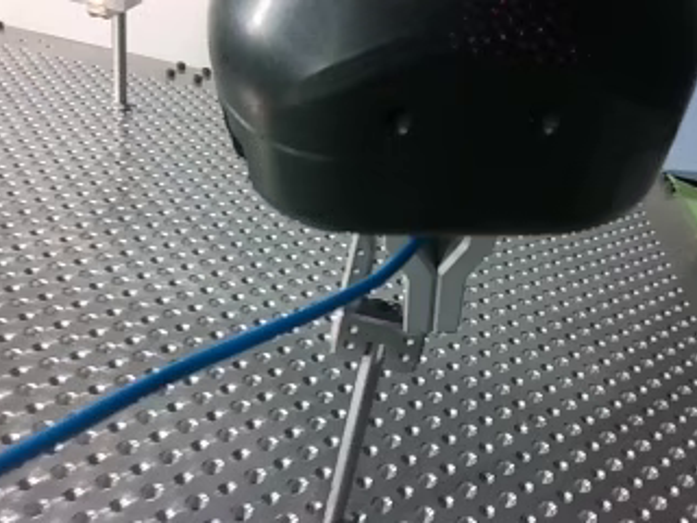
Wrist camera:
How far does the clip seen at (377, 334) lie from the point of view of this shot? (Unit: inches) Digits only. 8.5
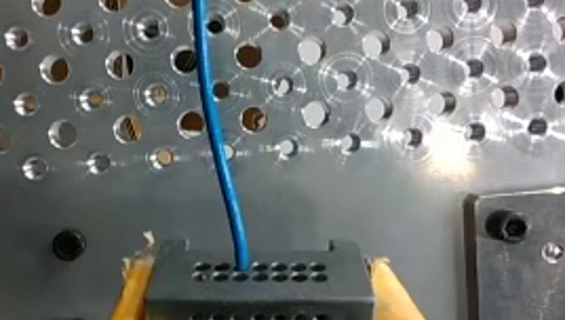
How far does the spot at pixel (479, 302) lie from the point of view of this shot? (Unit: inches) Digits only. 8.2
